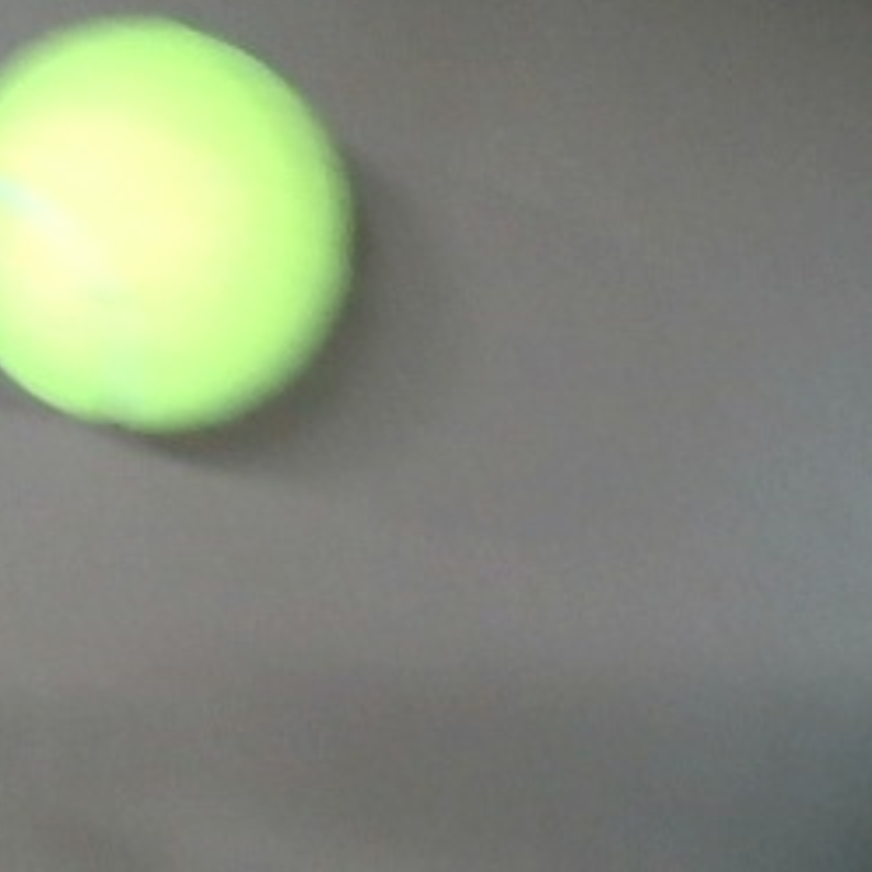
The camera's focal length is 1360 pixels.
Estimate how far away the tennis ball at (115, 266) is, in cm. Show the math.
Actual size ≈ 6.6 cm
Edge pixels: (33, 391), (254, 58)
Apparent size = √((254 − 33)² + (391 − 58)²) = 400 px
Distance from the camera = focal length × actual size ÷ apparent size = 1360 × 6.6 ÷ 400 = 22.4 cm
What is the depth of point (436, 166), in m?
0.258
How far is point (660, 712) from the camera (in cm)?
25.8
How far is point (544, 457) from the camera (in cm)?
25.8
